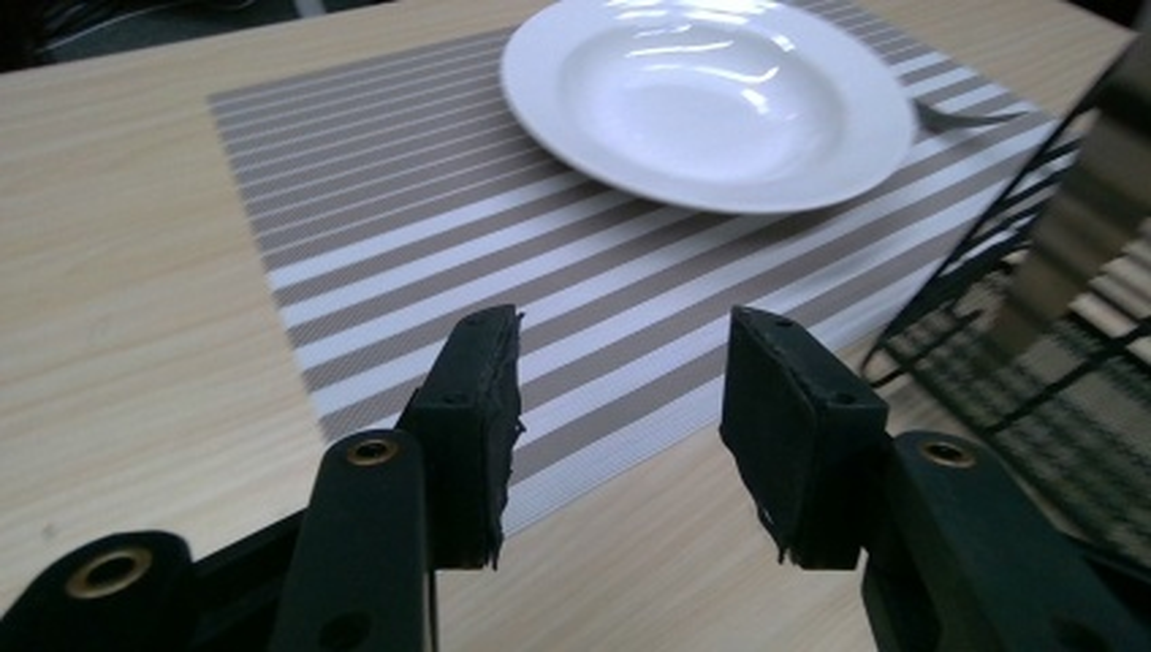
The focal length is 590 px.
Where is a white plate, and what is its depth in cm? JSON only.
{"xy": [726, 107], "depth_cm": 34.0}
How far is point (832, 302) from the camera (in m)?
0.262
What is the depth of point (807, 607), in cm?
18.4
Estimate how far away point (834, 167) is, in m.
0.279
